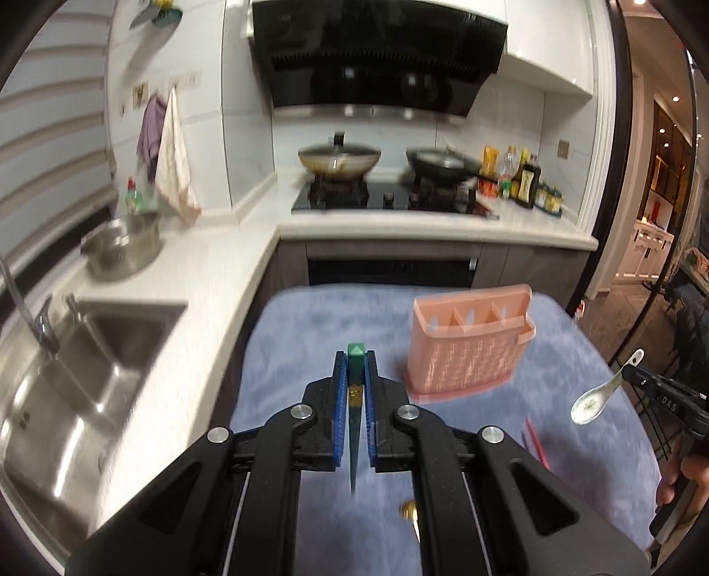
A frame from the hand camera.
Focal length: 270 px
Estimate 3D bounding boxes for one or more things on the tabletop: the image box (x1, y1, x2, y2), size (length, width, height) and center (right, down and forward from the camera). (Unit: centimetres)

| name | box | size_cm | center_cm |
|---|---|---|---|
| pink plastic utensil holder | [405, 285, 536, 402] | [19.9, 7.5, 14.1] | [17.1, 8.6, 36.3] |

